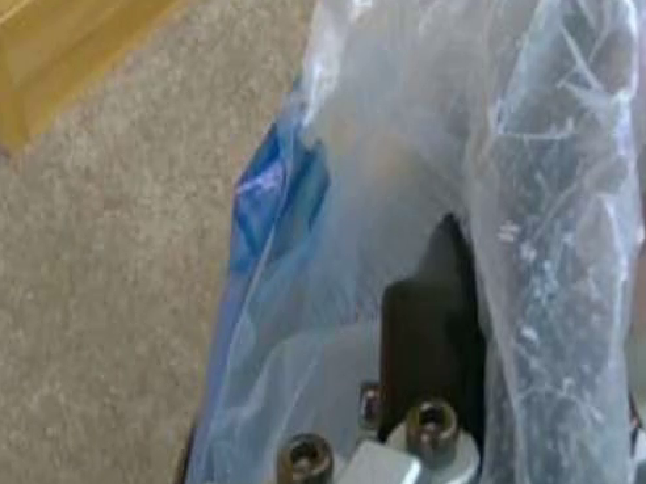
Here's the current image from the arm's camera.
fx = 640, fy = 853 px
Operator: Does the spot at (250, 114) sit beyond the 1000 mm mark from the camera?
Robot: no
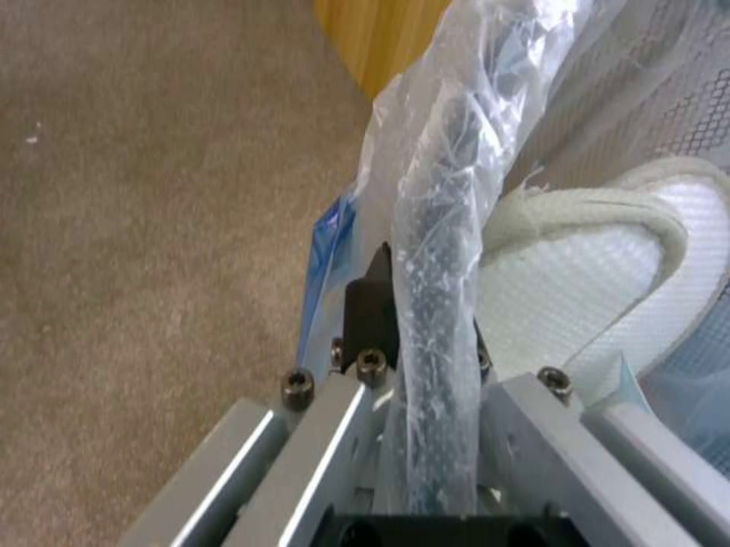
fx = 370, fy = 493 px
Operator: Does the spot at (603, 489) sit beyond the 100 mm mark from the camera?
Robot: no
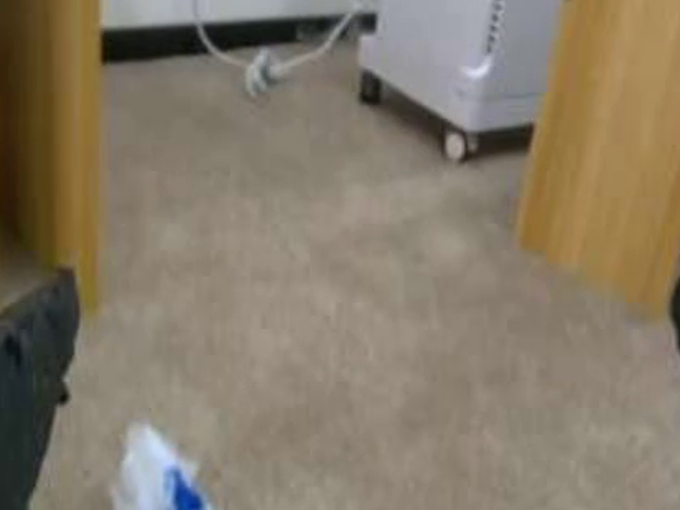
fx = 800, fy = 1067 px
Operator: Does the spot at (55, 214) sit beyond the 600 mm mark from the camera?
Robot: yes
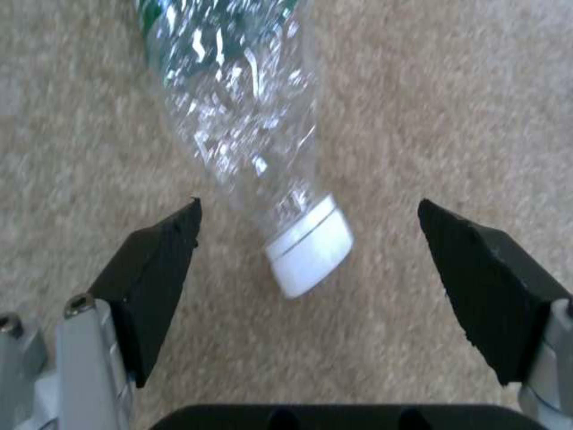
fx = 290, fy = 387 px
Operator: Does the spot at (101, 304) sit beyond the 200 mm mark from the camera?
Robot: no
